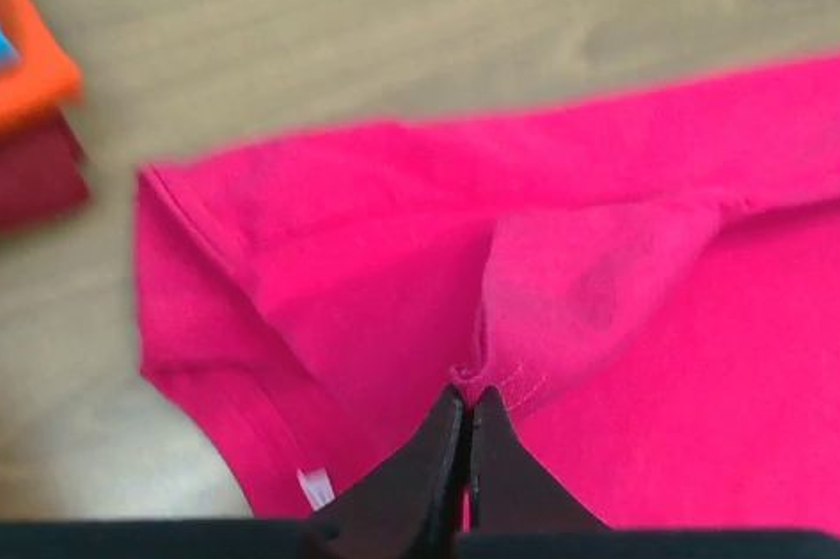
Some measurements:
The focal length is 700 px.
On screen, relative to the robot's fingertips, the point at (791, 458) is lower.
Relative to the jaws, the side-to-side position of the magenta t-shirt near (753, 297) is 13.2 cm to the right.
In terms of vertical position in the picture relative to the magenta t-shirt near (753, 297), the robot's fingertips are further down.
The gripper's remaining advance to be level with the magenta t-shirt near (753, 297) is 14.5 cm.
